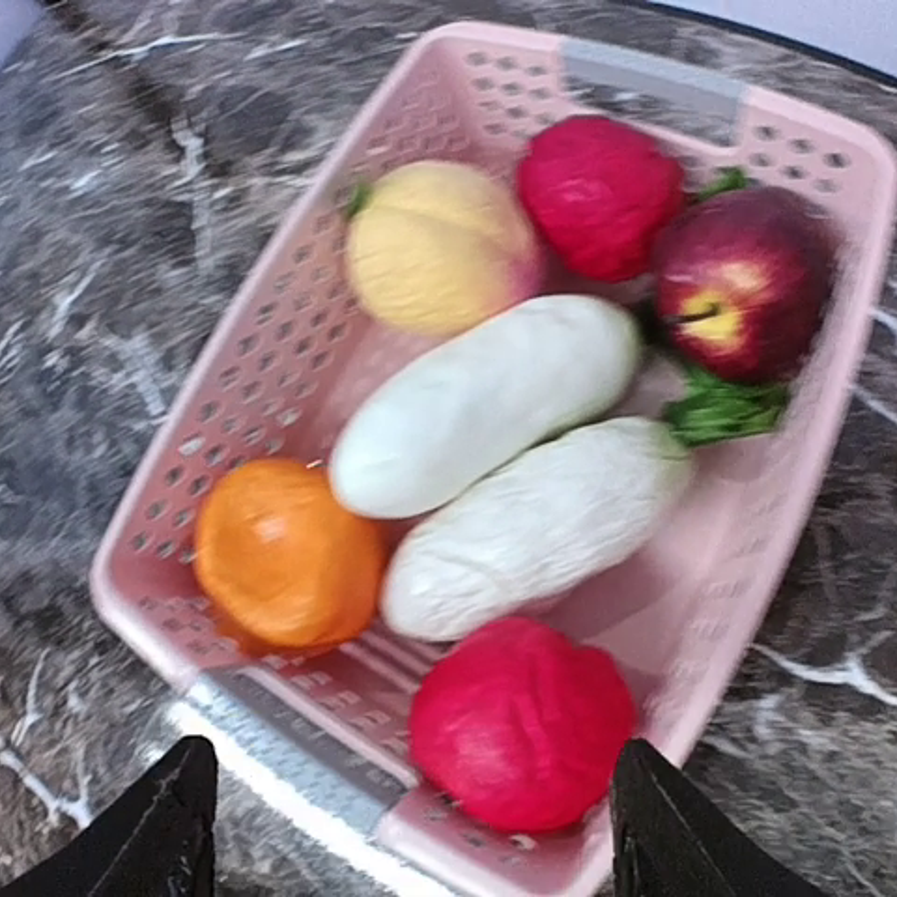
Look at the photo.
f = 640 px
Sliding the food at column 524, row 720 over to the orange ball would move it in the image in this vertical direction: up.
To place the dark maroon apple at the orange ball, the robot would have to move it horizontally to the left in the image.
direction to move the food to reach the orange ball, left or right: left
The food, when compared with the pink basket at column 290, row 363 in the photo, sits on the right.
